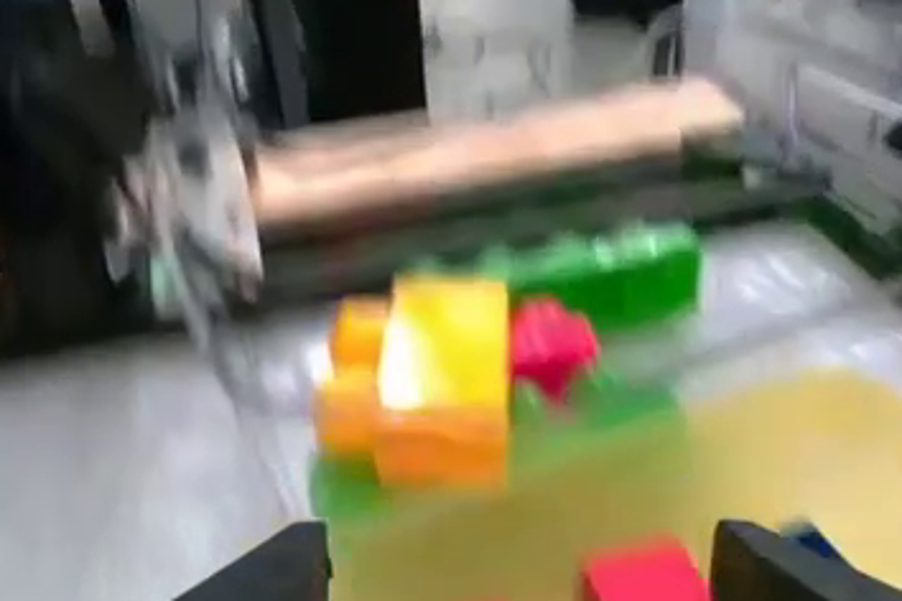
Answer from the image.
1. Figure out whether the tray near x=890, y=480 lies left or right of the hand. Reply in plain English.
For alignment with the tray near x=890, y=480, the direction of travel is right.
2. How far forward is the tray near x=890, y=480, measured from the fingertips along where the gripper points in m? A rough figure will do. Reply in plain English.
The remaining forward travel before the fingers are even with the tray near x=890, y=480 is 0.17 meters.
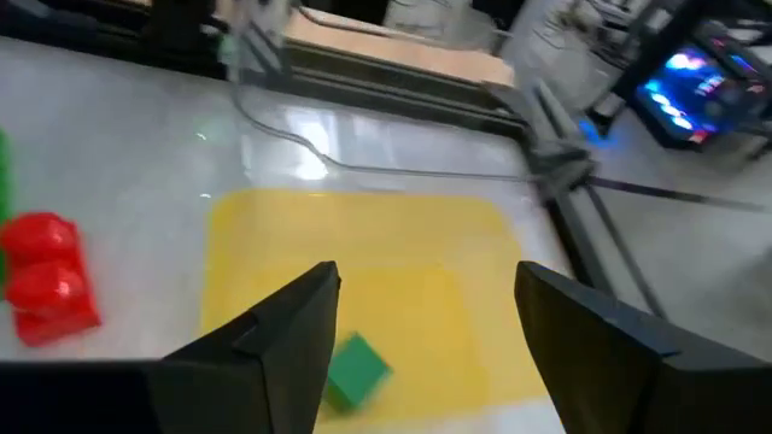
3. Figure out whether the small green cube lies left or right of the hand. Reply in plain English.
For alignment with the small green cube, the direction of travel is left.
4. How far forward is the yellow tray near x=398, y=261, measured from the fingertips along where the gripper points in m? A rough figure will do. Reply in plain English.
The remaining forward travel before the fingers are even with the yellow tray is 0.18 meters.
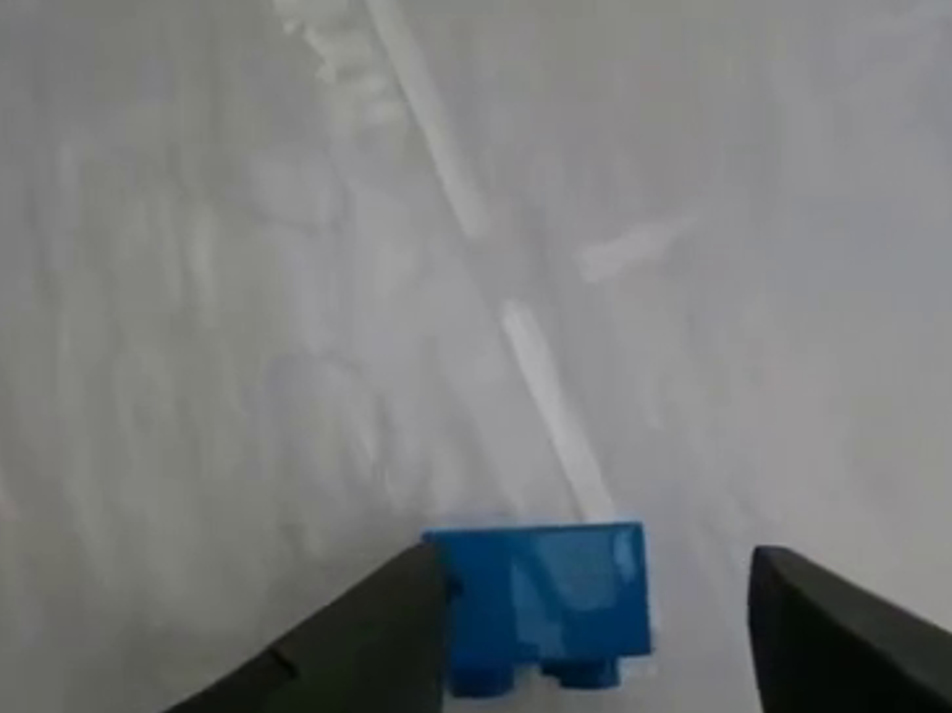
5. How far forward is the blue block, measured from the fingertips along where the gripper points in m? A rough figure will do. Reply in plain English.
The remaining forward travel before the fingers are even with the blue block is 0.01 meters.
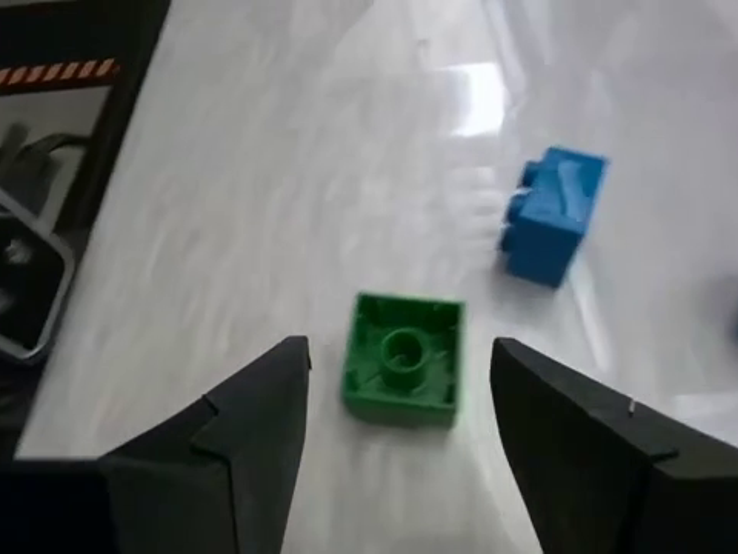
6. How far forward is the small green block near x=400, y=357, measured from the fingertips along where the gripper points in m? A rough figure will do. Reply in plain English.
The remaining forward travel before the fingers are even with the small green block near x=400, y=357 is 0.03 meters.
